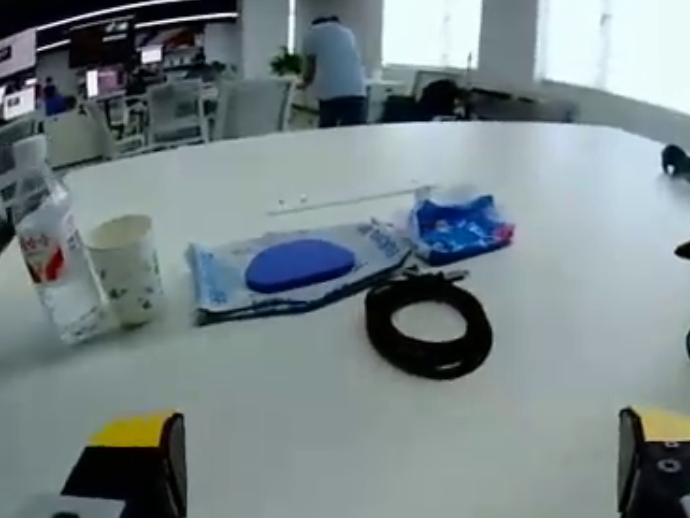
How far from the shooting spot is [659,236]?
0.466 meters

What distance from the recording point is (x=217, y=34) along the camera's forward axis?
5369 millimetres

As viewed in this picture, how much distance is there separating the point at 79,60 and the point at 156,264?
327.9 cm

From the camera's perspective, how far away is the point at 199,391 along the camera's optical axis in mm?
257

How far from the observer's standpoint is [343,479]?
19.8 cm

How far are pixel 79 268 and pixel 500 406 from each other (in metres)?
0.339

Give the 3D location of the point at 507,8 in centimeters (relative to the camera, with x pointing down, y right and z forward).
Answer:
(-204.3, 126.7, 254.3)

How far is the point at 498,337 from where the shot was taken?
0.301 meters

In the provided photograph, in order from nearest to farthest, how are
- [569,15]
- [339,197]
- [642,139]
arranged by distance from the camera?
[339,197], [642,139], [569,15]

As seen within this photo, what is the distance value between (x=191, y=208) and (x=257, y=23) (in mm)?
5551

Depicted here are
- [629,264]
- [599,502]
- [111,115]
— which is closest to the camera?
[599,502]

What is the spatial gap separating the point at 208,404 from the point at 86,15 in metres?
6.506

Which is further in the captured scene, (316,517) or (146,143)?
(146,143)

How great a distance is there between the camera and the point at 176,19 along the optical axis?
5.048 m

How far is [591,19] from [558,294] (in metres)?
2.762

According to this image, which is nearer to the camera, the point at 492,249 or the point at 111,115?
the point at 492,249

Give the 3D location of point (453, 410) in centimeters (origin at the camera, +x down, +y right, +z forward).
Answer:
(10.0, 6.9, 23.9)

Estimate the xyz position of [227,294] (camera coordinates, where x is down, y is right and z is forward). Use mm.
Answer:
(33, -109, 353)

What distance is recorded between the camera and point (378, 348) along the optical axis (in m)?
0.294

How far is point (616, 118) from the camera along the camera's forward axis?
2.032 meters

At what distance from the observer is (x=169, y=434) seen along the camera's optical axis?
3.71 inches

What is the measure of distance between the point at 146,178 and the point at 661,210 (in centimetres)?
102.2

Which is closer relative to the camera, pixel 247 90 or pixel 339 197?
pixel 339 197
